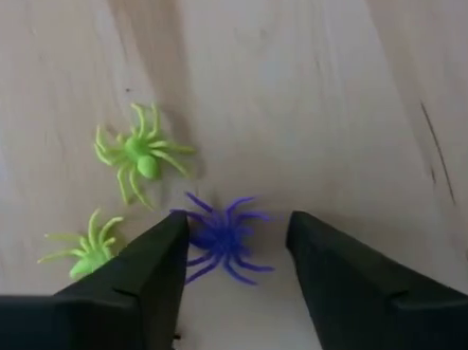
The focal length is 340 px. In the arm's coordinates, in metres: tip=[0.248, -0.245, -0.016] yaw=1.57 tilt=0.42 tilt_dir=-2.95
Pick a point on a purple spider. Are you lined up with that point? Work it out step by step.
Purple spider: pixel (222, 236)
Spot straight below the gripper: (245, 229)
Offset right in the picture ≈ -0.007 m
Offset up in the picture ≈ -0.001 m
Picture right, in the arm's axes = (cos(yaw), sin(yaw)) = (cos(1.57), sin(1.57)) = (0.001, 1.000)
Picture up, in the arm's axes = (-sin(yaw), cos(yaw)) = (-1.000, 0.001)
Move = offset right * picture right + offset up * picture up = -0.007 * (0.001, 1.000) + (-0.001) * (-1.000, 0.001) = (0.001, -0.007) m
Target = tip + move = (0.248, -0.245) + (0.001, -0.007) = (0.249, -0.252) m
Length of the move = sqrt(0.001^2 + (-0.007)^2) = 0.007 m
Lined up (within 0.02 m)? 0.007 < 0.02, so yes
